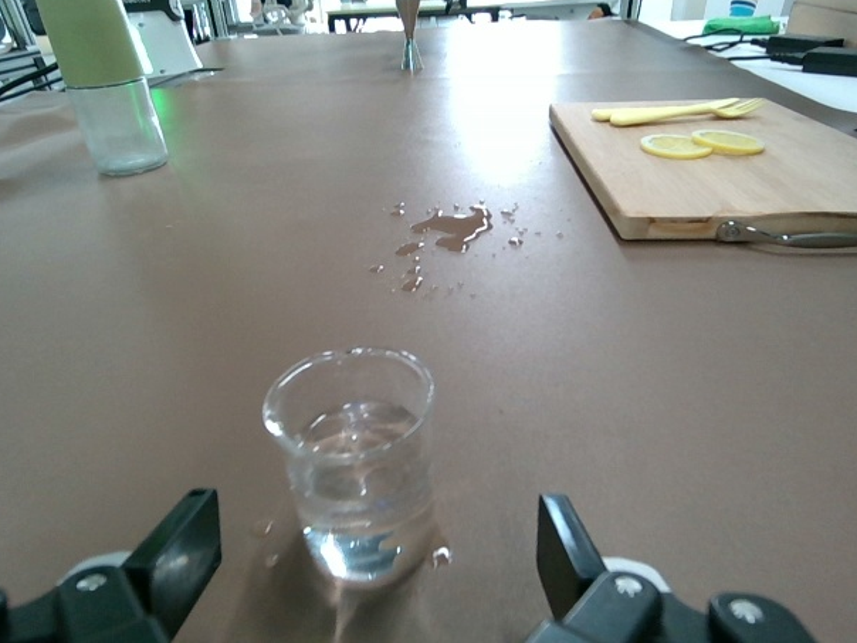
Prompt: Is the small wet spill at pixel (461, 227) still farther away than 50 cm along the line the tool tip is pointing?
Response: no

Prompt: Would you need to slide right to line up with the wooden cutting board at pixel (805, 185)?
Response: yes

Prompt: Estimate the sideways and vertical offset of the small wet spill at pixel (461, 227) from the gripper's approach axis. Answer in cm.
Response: The sideways and vertical offset from the gripper's axis to the small wet spill at pixel (461, 227) is 4.3 cm to the right and 8.8 cm up.

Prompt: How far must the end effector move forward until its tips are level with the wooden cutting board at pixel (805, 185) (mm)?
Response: Still 234 mm.

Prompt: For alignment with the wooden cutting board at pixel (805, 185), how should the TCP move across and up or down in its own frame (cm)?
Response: Move the gripper 28.6 cm to the right and 11.8 cm up.

